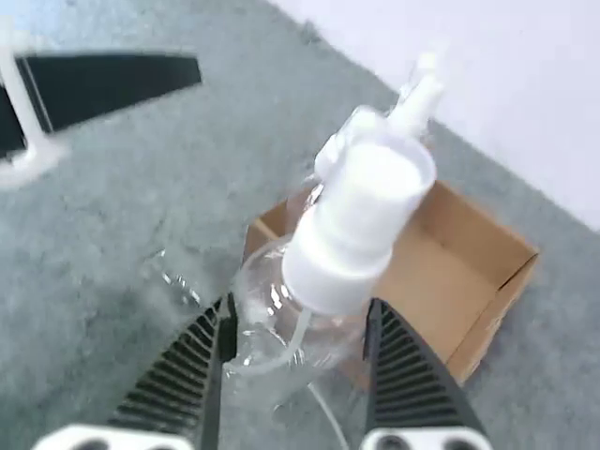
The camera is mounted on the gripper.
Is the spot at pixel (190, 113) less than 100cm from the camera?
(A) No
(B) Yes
B
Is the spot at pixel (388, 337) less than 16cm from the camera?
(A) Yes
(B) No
A
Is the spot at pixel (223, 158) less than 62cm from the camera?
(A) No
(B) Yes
B
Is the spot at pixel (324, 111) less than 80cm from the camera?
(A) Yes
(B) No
A
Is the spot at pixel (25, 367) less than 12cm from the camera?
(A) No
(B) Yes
A
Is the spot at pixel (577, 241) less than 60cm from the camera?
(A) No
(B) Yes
B
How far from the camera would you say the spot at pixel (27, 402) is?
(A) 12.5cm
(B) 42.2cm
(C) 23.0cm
C
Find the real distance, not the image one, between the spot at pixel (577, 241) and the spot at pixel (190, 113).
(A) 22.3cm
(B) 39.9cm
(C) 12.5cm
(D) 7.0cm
B
